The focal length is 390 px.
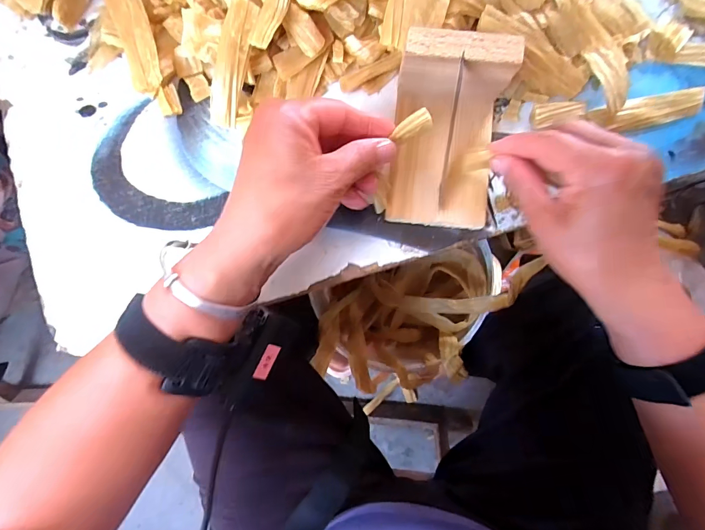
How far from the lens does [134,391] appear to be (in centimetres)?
20.6

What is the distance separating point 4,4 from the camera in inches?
12.58

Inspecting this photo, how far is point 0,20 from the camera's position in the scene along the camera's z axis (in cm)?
32.1

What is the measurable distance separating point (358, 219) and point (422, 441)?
622 millimetres

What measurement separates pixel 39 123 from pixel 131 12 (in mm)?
114

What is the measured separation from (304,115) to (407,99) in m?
0.11

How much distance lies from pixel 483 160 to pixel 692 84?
18.5 cm

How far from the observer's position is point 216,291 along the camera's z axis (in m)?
0.20

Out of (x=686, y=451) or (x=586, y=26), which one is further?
(x=586, y=26)

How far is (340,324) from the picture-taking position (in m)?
0.54

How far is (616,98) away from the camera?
0.937ft

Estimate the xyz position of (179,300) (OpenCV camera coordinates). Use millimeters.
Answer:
(-90, 19, 202)

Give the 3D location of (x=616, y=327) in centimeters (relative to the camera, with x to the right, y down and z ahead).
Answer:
(16.2, 3.8, 23.7)

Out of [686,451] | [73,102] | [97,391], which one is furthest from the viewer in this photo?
[73,102]

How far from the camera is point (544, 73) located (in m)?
0.29

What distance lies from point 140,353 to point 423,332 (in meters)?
0.46

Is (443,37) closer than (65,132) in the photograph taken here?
Yes

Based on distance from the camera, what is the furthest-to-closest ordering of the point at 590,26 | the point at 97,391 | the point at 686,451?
the point at 590,26 → the point at 686,451 → the point at 97,391

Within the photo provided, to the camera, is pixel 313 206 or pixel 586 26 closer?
pixel 313 206

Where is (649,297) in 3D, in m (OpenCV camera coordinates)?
(0.173, 0.019, 0.225)

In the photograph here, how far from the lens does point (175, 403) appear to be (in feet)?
0.72

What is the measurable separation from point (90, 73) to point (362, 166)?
254mm

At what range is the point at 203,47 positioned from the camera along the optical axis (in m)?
0.29
